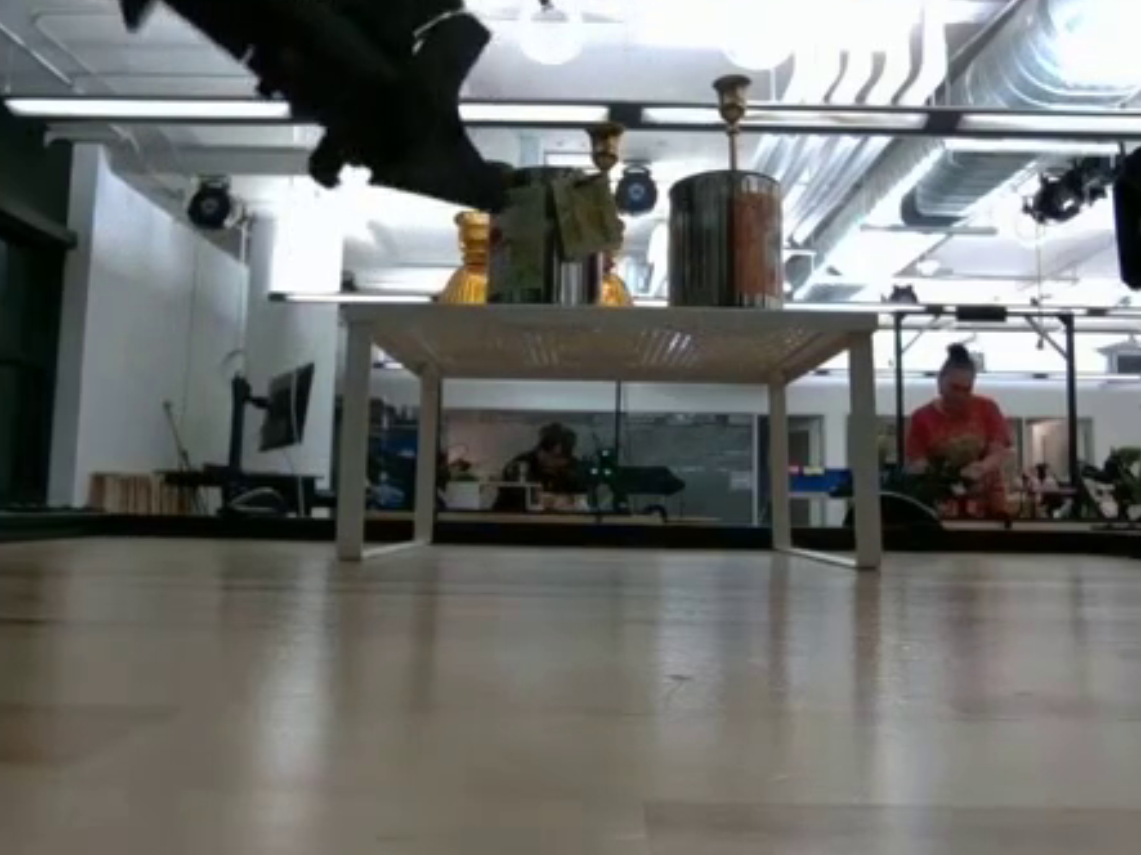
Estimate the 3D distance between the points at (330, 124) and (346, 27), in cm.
5.1
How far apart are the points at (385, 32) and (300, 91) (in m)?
0.054
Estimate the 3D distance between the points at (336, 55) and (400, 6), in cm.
4.8
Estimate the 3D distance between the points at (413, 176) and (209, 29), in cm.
12.3
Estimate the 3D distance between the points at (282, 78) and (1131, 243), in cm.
44.5
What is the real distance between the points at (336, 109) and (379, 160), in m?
0.048
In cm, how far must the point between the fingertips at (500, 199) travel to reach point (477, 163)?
2.9
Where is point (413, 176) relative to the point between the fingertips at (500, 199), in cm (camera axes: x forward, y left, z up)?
-2.5, 4.8, 0.7
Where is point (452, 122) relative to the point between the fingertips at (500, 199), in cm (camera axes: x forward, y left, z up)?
-3.9, 2.4, 3.3
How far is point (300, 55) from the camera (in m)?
0.425
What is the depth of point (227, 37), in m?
0.422
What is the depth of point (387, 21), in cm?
44.1
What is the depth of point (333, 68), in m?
0.431
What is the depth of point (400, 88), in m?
0.391
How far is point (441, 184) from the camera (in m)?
0.485
